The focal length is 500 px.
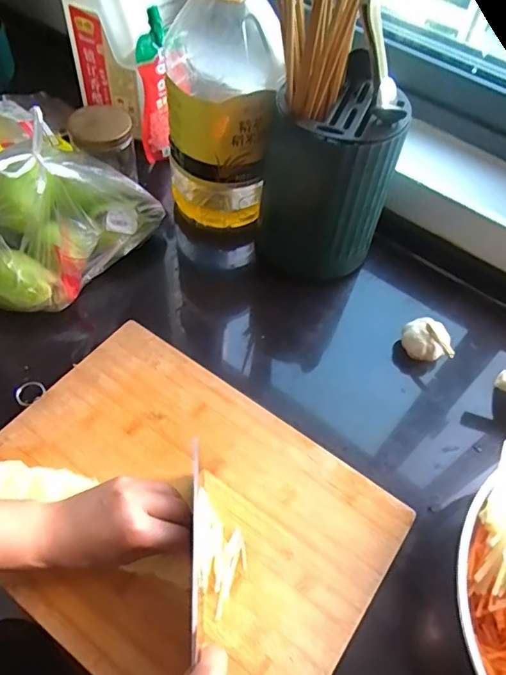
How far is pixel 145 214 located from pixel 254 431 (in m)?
0.313

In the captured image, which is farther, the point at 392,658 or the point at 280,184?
the point at 280,184

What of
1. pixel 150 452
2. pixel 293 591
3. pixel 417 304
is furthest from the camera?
pixel 417 304

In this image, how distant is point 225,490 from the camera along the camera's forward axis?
0.483 m

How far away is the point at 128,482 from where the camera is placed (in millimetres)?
405

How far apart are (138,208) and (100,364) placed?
0.215 meters

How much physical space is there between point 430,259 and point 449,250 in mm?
27

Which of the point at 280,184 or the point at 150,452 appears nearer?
the point at 150,452

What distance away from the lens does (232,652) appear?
1.340 feet

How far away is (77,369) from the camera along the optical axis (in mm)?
537

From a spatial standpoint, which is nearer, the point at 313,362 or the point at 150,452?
the point at 150,452

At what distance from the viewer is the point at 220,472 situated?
19.43 inches

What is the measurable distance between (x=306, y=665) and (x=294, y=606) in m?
0.043

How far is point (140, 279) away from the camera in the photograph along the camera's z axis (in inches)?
27.76

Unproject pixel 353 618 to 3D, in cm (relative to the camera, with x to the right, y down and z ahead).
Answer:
(8.5, 24.0, 43.0)

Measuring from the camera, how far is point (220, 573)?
43.9 centimetres

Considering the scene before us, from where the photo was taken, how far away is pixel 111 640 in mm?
415

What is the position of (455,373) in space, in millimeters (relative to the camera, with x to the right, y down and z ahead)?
(253, 45, 632)

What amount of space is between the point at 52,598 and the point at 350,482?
0.284 metres

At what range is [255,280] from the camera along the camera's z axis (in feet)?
2.399

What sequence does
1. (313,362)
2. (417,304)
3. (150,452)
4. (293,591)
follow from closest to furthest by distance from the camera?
(293,591) → (150,452) → (313,362) → (417,304)

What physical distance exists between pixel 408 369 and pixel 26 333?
756mm

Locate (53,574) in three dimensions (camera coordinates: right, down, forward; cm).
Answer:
(-16.8, 20.0, 42.6)
